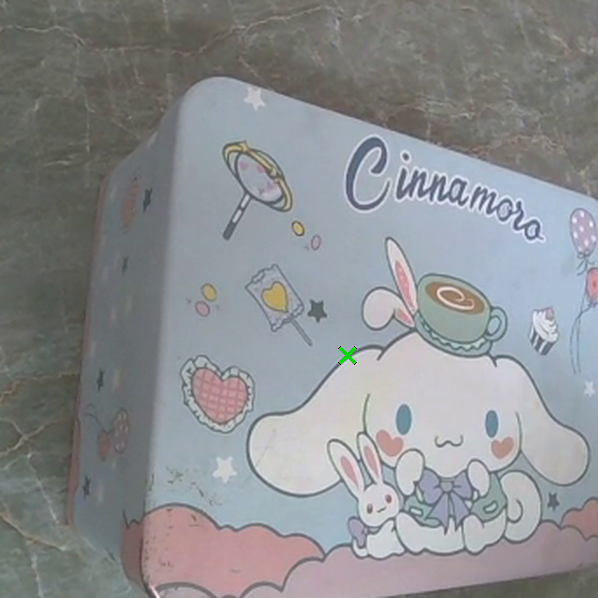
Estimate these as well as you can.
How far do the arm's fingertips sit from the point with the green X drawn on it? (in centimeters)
From the fingertips, the distance to the point with the green X drawn on it comes to 9.0 cm.
